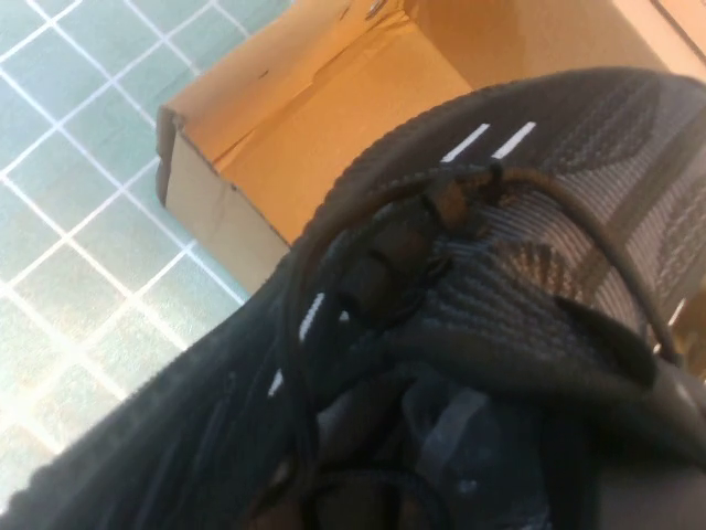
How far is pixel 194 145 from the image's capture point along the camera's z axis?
0.27m

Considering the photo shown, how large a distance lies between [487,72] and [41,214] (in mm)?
275

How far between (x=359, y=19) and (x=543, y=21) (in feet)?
0.32

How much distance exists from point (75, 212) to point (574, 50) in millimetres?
283

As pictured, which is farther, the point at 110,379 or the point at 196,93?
the point at 110,379

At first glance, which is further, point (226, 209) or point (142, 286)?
point (142, 286)

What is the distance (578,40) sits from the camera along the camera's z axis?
1.165ft

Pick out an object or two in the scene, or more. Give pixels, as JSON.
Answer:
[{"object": "shoe", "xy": [474, 287]}]

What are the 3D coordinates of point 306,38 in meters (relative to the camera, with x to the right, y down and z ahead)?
(-0.019, -0.104, 0.290)

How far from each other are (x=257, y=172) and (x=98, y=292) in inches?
4.33

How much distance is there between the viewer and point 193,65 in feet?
1.31

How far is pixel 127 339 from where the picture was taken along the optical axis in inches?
14.36

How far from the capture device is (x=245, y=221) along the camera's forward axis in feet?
0.95

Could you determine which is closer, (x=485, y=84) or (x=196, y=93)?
(x=196, y=93)

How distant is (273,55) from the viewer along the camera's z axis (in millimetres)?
281

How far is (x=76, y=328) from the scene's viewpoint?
358 mm

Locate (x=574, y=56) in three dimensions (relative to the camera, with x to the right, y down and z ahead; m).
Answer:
(0.121, -0.120, 0.364)

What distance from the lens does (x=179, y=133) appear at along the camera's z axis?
0.860 ft
